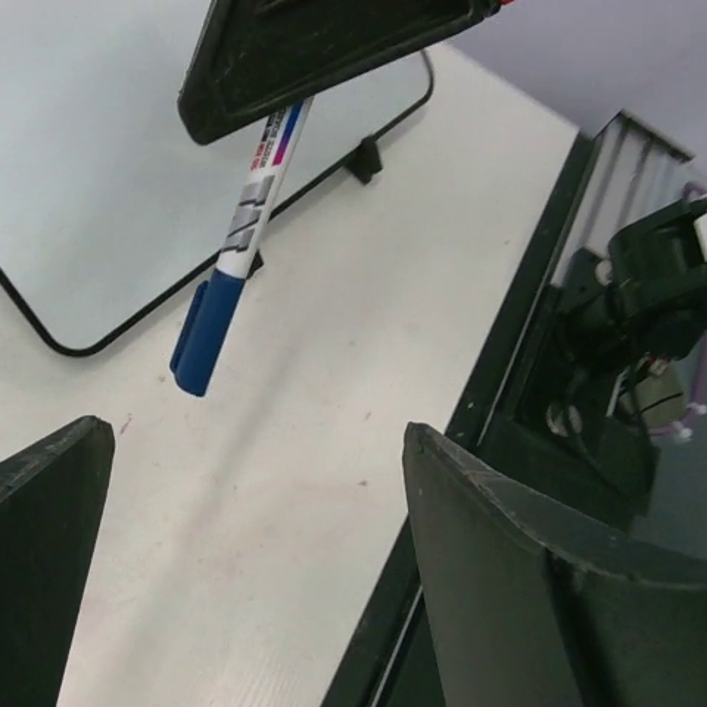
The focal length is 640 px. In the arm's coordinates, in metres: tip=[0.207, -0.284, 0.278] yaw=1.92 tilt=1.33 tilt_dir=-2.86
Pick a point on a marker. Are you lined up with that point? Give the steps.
Marker: pixel (215, 301)
Spot straight below the gripper: (152, 568)
Gap right in the picture ~ -0.006 m, after correcting for the viewing angle (in raw pixels, the point is right of the landing spot)
Gap up in the picture ~ 0.052 m
Picture right, in the arm's axes = (cos(yaw), sin(yaw)) = (cos(1.92), sin(1.92)) = (-0.342, 0.940)
Picture up, in the arm's axes = (-sin(yaw), cos(yaw)) = (-0.940, -0.342)
Move = gap right * picture right + gap up * picture up = -0.006 * (-0.342, 0.940) + 0.052 * (-0.940, -0.342) = (-0.047, -0.023) m
Target = tip + move = (0.207, -0.284) + (-0.047, -0.023) = (0.160, -0.307) m
Length of the move = sqrt((-0.047)**2 + (-0.023)**2) = 0.052 m
Lined up (within 0.02 m)? 0.052 >= 0.02, so no
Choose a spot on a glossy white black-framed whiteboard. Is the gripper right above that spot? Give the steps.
Glossy white black-framed whiteboard: pixel (15, 92)
Spot straight below the gripper: (152, 568)
Gap right in the picture ~ -0.113 m
Gap up in the picture ~ 0.253 m
Picture right, in the arm's axes = (cos(yaw), sin(yaw)) = (cos(1.92), sin(1.92)) = (-0.342, 0.940)
Picture up, in the arm's axes = (-sin(yaw), cos(yaw)) = (-0.940, -0.342)
Move = gap right * picture right + gap up * picture up = -0.113 * (-0.342, 0.940) + 0.253 * (-0.940, -0.342) = (-0.199, -0.193) m
Target = tip + move = (0.207, -0.284) + (-0.199, -0.193) = (0.008, -0.477) m
Length of the move = sqrt((-0.199)**2 + (-0.193)**2) = 0.277 m
Lined up (within 0.02 m)? 0.277 >= 0.02, so no
